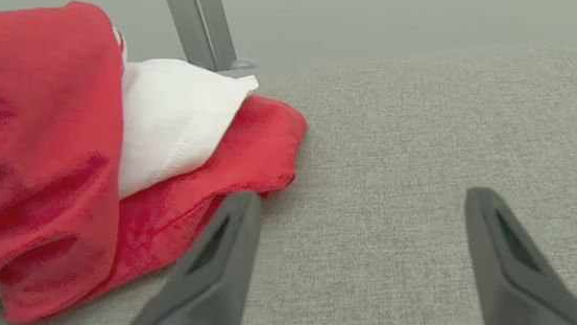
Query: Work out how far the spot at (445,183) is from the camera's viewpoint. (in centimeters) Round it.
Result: 25 centimeters
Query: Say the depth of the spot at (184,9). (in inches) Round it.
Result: 29 inches
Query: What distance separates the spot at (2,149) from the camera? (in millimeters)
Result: 195 millimeters
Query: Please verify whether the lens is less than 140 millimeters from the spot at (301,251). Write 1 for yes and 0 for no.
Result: 0
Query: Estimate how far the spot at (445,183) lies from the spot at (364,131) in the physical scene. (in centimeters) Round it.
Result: 7 centimeters
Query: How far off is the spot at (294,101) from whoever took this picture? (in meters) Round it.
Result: 0.36 meters
